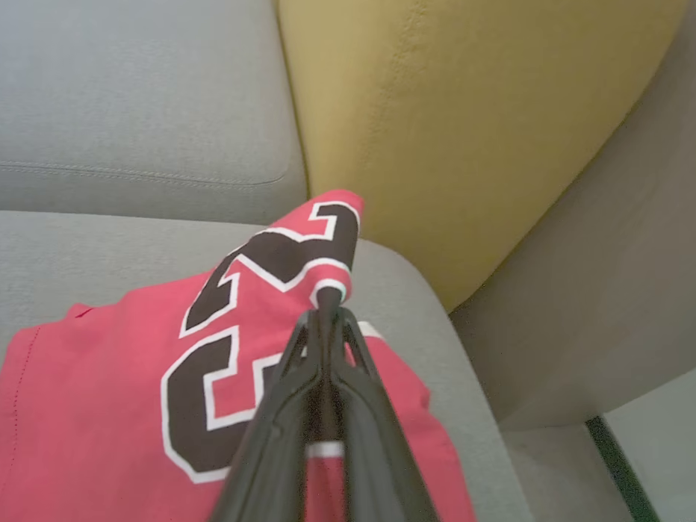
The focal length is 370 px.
Can you tell me which is farther away, the surface at x=422, y=150 or the garment @ x=89, y=411?
=> The surface at x=422, y=150
how much further is the surface at x=202, y=33 than the surface at x=57, y=237 from the cam
=> 15.7 in
Camera-to-surface at x=437, y=195 range?
=> 17.5 in
Is the gap between the camera and the surface at x=496, y=358 smaller than 10 in? (Y/N)
=> N
